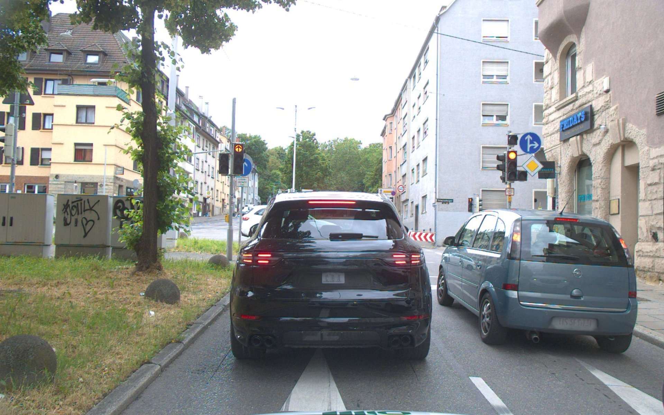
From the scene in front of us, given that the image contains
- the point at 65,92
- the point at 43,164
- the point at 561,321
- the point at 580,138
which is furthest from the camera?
the point at 43,164

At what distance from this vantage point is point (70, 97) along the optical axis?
1831 inches

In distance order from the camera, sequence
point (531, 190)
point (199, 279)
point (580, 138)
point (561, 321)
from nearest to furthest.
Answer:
point (561, 321)
point (199, 279)
point (580, 138)
point (531, 190)

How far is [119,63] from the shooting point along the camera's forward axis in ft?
31.1

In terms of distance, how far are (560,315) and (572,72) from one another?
12.7 meters

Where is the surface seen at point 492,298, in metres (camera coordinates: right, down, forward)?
(1.84, 1.07, 6.62)

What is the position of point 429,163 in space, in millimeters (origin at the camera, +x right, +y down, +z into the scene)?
(6579, -2795, 39846)

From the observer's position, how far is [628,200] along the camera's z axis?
44.4 ft

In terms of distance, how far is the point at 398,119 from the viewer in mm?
59854

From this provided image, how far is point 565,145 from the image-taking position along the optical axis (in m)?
16.6

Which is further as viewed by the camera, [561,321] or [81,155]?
[81,155]

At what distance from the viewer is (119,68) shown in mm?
9608

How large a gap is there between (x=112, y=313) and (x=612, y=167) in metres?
12.4

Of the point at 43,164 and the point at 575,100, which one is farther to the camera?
the point at 43,164

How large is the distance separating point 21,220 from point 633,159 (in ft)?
46.1

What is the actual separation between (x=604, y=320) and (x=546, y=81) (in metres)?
13.6

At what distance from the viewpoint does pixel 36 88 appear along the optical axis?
1010cm

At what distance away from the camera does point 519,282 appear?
6.19 meters

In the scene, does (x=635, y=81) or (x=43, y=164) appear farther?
(x=43, y=164)

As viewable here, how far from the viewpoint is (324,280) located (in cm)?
483

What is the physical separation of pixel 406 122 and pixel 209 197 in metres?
31.0

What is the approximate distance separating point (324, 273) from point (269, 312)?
58cm

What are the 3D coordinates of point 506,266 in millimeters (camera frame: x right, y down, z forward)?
(1933, 683, 6389)
